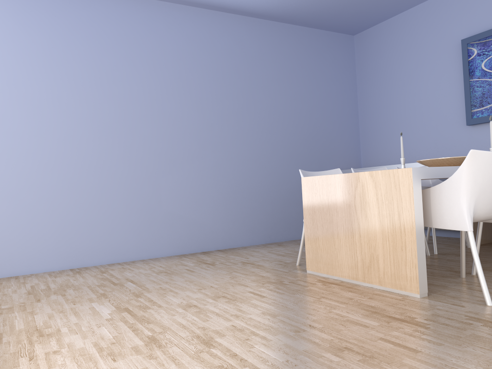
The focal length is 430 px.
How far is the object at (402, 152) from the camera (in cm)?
358.9
